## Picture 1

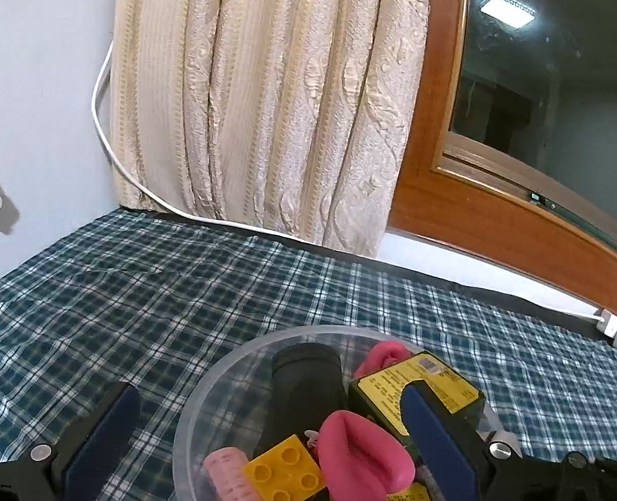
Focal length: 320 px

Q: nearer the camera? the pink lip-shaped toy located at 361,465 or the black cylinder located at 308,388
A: The pink lip-shaped toy
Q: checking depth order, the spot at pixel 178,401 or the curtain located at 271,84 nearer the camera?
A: The spot at pixel 178,401
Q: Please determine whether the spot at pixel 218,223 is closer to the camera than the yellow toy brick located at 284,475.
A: No
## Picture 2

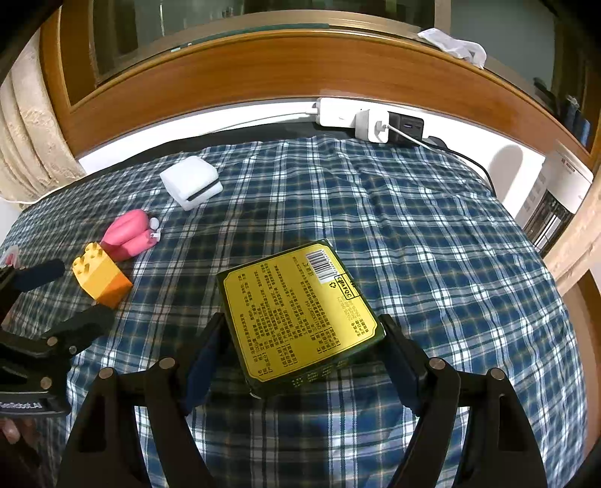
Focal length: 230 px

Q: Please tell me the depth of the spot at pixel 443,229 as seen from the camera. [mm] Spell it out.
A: One hundred seventy-five millimetres
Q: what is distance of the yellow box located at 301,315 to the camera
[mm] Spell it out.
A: Ninety-nine millimetres
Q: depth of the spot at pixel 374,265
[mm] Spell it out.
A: One hundred fifty-three millimetres
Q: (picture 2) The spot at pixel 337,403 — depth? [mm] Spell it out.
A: Ninety-seven millimetres
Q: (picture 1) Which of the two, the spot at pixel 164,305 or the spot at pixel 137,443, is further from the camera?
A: The spot at pixel 164,305
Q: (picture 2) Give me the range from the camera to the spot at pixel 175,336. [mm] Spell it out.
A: One hundred twenty-three millimetres
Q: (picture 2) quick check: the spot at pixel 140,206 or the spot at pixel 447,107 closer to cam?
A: The spot at pixel 140,206
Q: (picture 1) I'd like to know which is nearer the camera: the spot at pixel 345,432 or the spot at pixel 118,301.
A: The spot at pixel 345,432
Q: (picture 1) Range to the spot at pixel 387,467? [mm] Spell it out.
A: One hundred twenty-four millimetres
